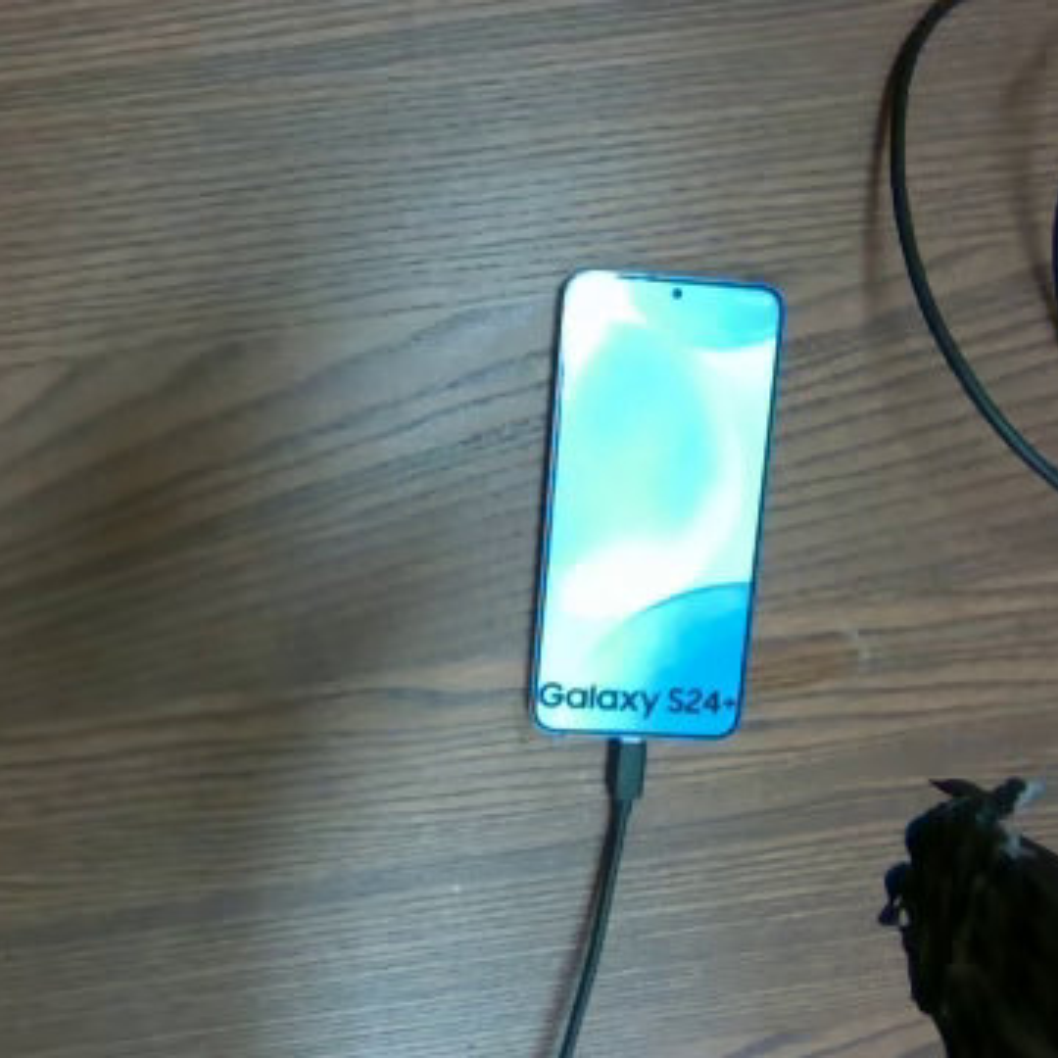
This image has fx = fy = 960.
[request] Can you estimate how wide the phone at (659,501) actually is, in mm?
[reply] Probably around 74 millimetres.
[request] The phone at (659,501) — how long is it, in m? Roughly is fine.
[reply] 0.16 metres end to end.
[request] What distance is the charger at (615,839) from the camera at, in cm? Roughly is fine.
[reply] Roughly 35 centimetres from the viewpoint.
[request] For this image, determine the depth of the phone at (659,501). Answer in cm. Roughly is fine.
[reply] Approximately 33 centimetres.
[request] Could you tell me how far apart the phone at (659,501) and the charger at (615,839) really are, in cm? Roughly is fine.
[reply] I'd say 12 centimetres.
